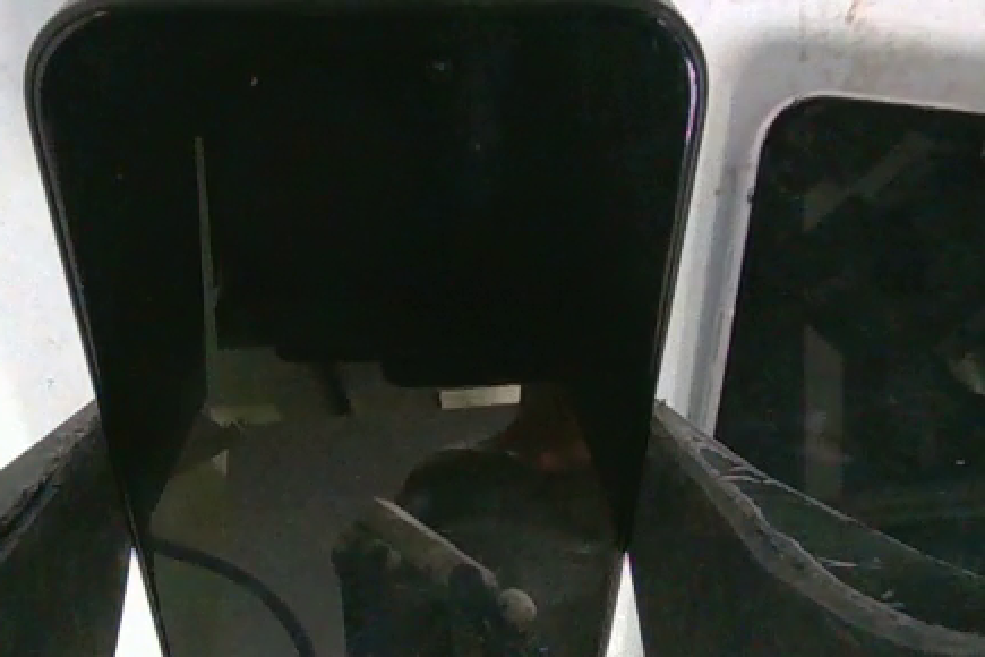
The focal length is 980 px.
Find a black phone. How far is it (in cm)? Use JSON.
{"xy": [370, 157], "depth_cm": 10.5}
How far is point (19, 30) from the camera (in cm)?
18.8
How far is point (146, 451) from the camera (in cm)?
12.6
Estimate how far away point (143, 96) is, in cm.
10.1
